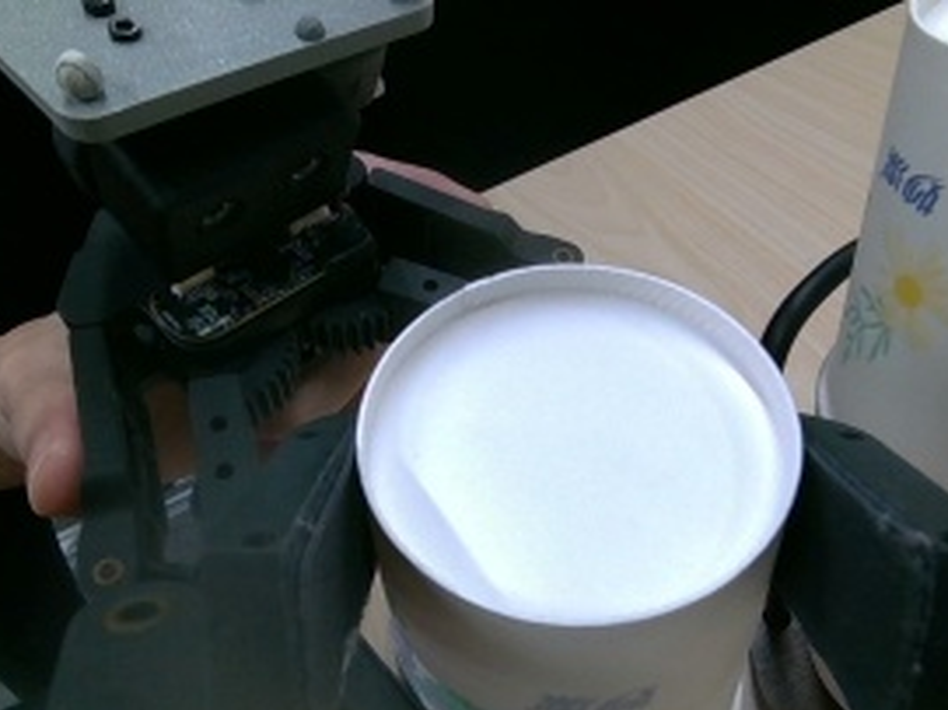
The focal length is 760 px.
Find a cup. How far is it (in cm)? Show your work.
Location: (582, 431)
Endpoints: (379, 550), (774, 550)
Size in the image = 774 - 379 = 395 px
Real size ≈ 4.1 cm
Depth = focal length · real size / size in the image = 760 · 4.1 / 395 = 7.9 cm
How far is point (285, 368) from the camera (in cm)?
15.5
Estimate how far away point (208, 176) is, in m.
0.133
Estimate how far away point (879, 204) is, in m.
0.124
